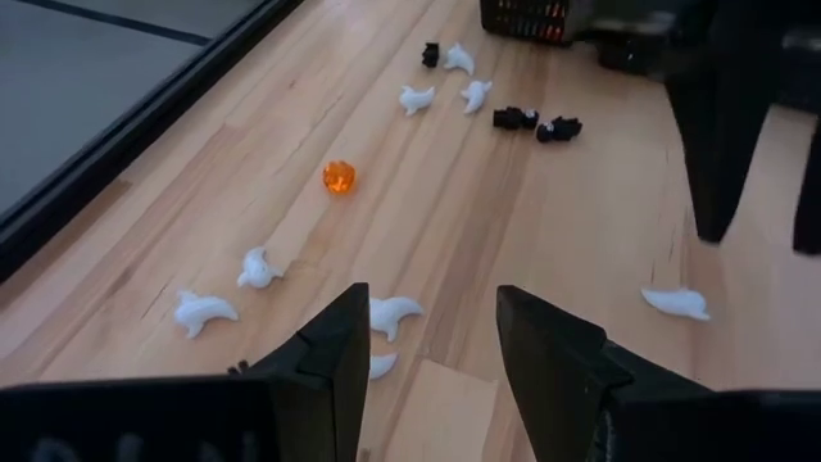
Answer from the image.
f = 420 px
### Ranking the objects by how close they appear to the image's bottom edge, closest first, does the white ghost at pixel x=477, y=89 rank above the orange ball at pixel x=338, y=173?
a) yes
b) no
b

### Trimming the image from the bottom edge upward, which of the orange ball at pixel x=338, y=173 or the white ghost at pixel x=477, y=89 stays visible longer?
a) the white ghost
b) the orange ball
a

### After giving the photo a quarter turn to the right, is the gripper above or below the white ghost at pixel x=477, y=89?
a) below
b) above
b

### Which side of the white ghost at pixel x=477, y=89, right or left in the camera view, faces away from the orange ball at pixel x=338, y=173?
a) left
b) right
b

